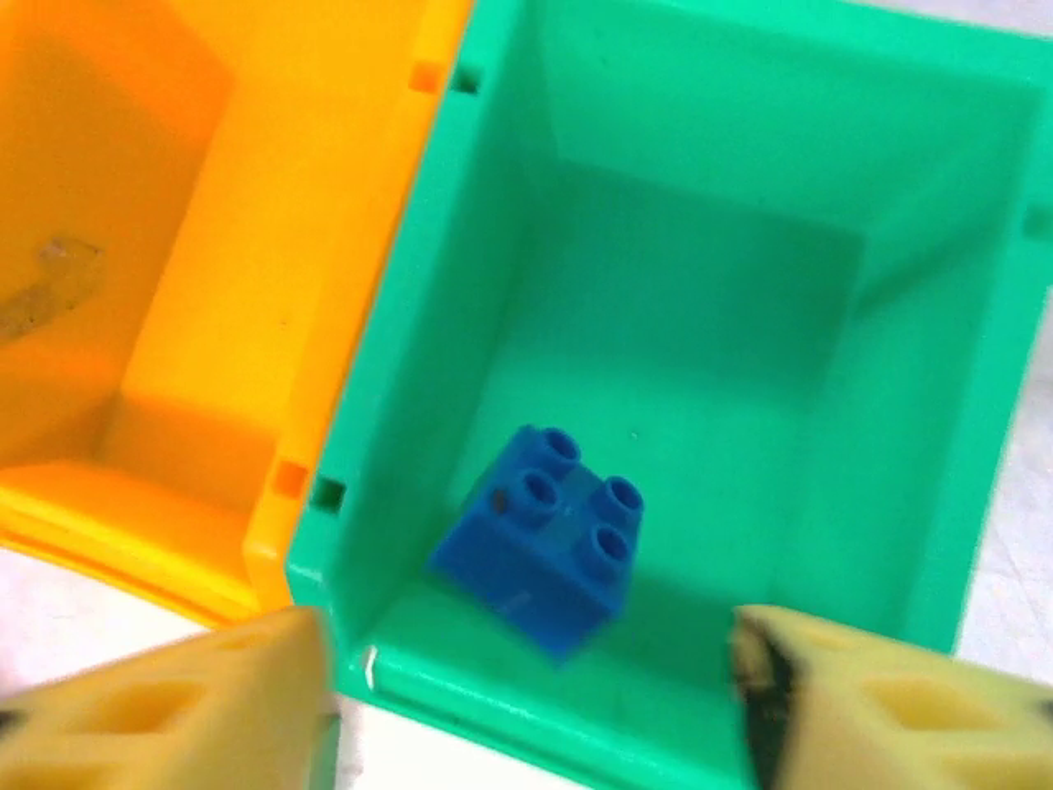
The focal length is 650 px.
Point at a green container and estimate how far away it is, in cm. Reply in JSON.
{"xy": [729, 239], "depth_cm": 19.5}
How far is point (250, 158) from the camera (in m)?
0.222
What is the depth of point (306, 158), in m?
0.220
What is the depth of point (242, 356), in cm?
21.5
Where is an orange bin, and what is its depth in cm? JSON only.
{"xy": [209, 155], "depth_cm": 22.3}
